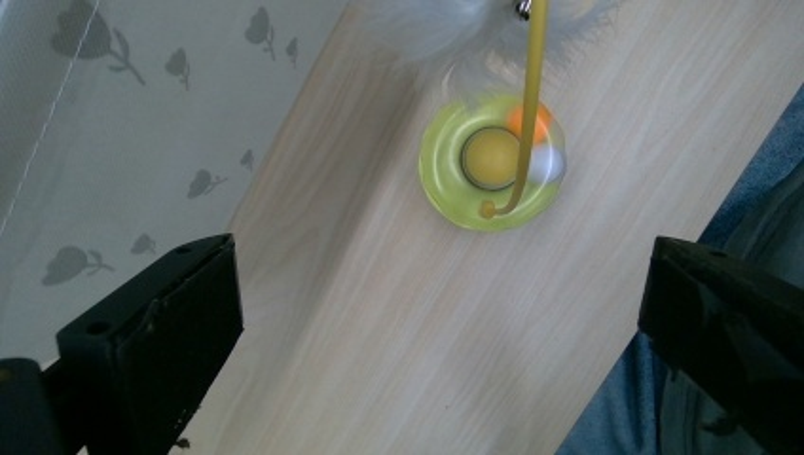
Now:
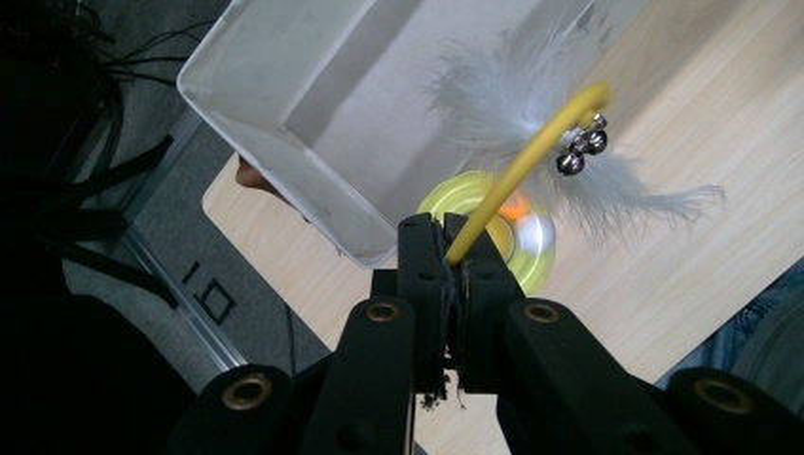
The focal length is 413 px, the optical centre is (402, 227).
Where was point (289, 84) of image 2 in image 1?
out of view
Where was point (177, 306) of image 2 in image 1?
out of view
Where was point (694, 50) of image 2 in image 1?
out of view
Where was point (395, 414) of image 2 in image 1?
on the gripper
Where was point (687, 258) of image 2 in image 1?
[576, 235]
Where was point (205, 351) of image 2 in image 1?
out of view
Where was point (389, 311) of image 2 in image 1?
on the gripper
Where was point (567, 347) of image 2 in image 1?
on the gripper
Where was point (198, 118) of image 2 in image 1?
out of view
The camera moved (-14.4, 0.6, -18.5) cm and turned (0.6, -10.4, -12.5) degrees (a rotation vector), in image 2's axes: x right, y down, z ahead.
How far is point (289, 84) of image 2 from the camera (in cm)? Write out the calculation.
Match in image 1: out of view, so can't triangulate
Estimated depth ≈ 53.7 cm
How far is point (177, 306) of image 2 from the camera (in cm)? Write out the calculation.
Match in image 1: out of view, so can't triangulate
Estimated depth ≈ 140.0 cm
